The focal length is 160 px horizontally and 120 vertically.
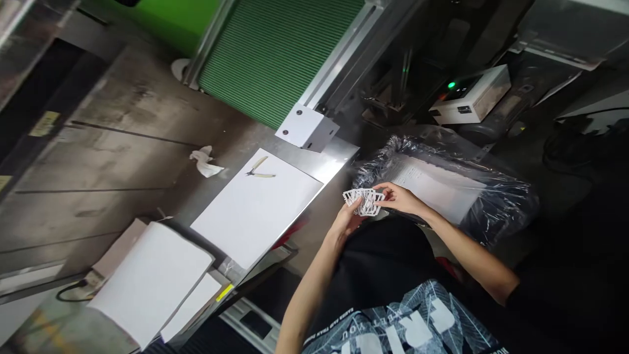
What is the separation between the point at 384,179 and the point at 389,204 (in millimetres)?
422

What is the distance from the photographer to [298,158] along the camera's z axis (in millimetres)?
599

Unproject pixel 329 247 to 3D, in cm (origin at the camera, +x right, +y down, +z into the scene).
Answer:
(3.7, 21.9, 37.5)

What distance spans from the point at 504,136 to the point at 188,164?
141.3cm

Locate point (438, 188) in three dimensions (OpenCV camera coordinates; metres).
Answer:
(0.581, 0.077, 0.618)

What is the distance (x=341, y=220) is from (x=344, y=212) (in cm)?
2.8

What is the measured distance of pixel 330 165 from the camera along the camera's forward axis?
55.2 centimetres

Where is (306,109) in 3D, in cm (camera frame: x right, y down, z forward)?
(-1.3, -18.0, 33.6)

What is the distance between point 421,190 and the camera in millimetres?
657

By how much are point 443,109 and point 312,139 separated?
715 mm

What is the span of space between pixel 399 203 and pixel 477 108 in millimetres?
645

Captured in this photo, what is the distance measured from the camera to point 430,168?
2.078 ft

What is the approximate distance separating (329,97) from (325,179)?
0.328 meters

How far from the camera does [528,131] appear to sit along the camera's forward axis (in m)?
0.697

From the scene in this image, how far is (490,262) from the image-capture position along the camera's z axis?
0.200 meters

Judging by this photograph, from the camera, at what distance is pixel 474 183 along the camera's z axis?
550 millimetres

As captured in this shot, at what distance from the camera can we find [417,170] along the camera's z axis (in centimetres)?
65.3

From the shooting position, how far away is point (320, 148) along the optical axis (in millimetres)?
400
